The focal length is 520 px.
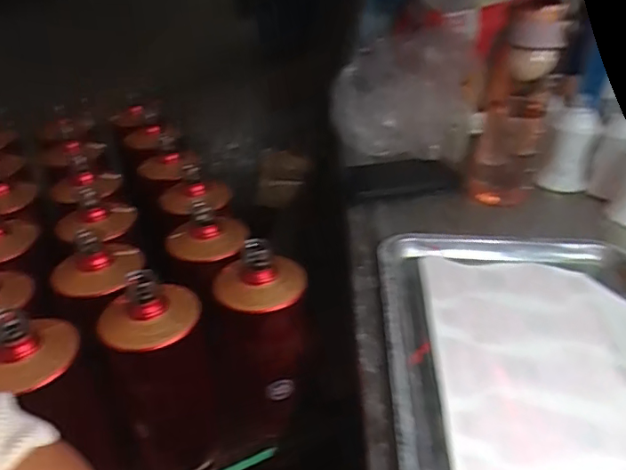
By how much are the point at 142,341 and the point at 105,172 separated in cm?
31.8

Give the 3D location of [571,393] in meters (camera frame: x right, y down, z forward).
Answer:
(0.199, 0.122, 0.402)

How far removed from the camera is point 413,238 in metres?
0.55

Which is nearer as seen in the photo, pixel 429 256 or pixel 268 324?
pixel 268 324

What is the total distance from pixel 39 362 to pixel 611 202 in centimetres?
63.9

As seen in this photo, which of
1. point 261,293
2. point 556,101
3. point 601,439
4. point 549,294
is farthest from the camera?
point 556,101

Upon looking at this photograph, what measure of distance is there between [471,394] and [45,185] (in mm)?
547

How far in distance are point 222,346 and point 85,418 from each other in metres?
0.13

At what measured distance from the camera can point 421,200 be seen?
649 mm

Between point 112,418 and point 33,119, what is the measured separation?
1.536ft

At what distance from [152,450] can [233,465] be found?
0.08 m

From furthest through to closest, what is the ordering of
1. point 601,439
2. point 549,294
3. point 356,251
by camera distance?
point 356,251 > point 549,294 > point 601,439

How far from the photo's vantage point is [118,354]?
1.322 ft

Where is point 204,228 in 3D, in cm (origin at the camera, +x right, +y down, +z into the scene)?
(-10.8, -0.7, 51.7)

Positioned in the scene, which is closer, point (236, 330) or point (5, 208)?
point (236, 330)

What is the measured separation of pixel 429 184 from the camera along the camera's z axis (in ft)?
2.15

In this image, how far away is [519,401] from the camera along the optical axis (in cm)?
39.8

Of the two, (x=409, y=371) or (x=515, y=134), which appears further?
(x=515, y=134)

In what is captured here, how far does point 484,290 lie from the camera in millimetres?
510

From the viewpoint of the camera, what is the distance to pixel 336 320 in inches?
18.58

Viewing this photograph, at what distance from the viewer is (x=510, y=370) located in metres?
0.42

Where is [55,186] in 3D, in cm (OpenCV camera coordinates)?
(-31.3, -5.9, 63.4)

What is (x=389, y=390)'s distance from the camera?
15.46 inches
